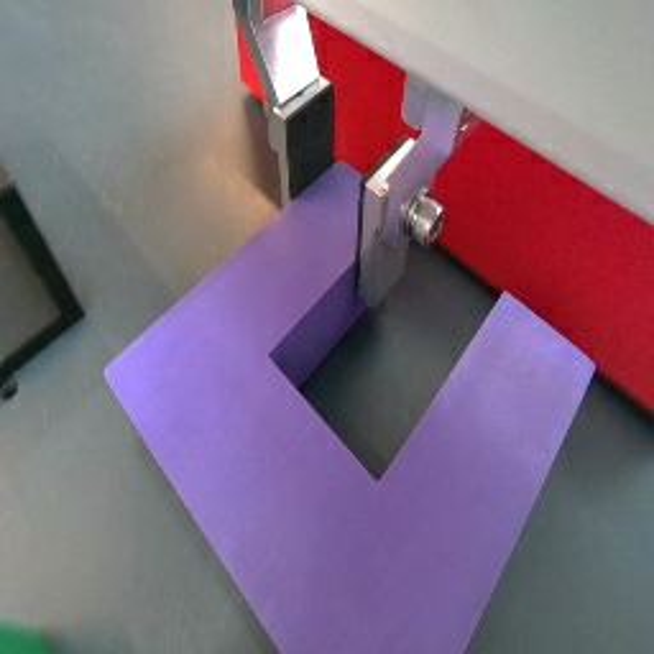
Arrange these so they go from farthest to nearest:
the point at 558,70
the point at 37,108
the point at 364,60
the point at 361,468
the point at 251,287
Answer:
1. the point at 37,108
2. the point at 364,60
3. the point at 251,287
4. the point at 361,468
5. the point at 558,70

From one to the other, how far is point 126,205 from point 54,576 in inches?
4.57

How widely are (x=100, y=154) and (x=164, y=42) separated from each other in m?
0.084

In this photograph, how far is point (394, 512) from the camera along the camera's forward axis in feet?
0.331

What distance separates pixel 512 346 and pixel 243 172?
0.133m

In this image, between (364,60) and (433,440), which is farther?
(364,60)

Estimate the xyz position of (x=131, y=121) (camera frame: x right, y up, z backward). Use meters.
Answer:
(-0.099, 0.081, -0.207)

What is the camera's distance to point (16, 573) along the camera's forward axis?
0.113 m

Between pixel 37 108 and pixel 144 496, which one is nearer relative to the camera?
pixel 144 496

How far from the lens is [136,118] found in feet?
0.682

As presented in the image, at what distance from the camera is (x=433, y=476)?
0.345 ft

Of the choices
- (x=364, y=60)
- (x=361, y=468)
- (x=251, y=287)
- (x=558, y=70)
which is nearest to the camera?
(x=558, y=70)

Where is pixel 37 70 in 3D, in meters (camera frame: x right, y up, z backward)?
(-0.161, 0.109, -0.224)

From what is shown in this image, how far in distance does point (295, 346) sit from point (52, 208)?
129 millimetres

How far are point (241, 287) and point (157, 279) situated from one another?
0.051 metres

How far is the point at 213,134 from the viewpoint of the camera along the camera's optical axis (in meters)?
0.204

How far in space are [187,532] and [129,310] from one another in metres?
0.071

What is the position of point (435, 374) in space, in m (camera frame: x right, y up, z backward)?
(0.043, -0.013, -0.147)

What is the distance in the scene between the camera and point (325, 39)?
0.541 ft

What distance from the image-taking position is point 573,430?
13.9cm

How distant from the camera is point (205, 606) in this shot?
0.364ft

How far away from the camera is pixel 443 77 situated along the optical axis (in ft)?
0.236

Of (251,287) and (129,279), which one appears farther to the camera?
(129,279)
